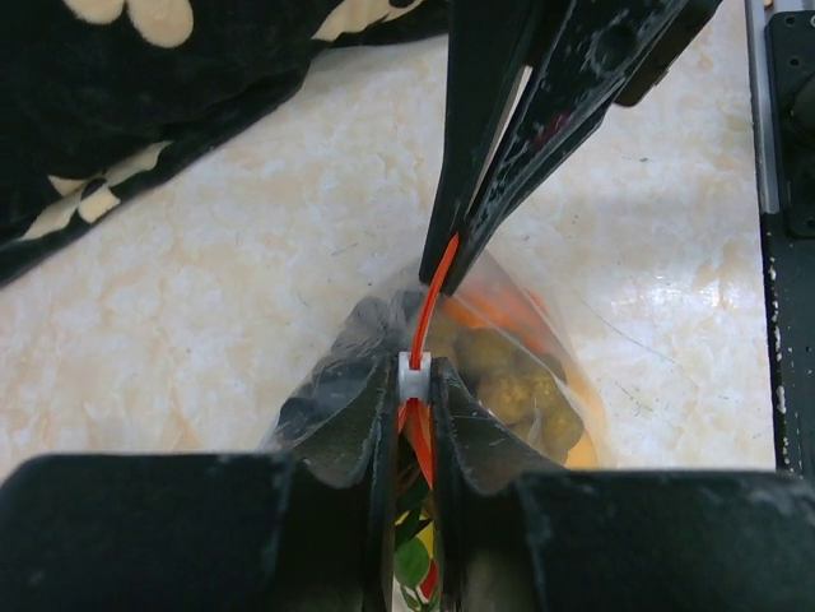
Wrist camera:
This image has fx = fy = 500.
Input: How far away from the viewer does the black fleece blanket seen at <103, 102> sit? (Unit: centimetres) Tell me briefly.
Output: About 37.8 cm from the camera.
